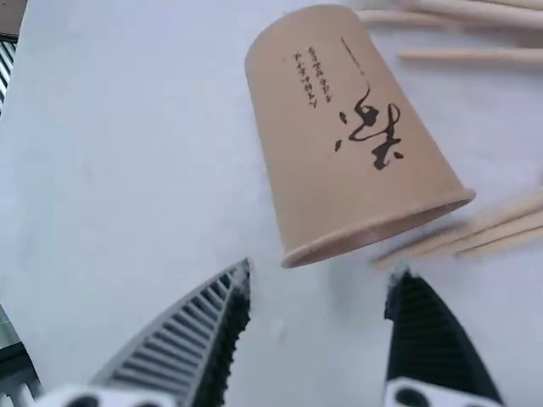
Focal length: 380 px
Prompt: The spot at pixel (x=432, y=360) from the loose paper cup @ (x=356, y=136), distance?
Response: Estimated: 6.0cm.

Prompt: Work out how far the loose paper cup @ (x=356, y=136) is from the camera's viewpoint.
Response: It's roughly 11.0cm from the lens.

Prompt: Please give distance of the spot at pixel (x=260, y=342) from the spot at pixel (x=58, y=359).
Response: Best guess: 23.5cm.

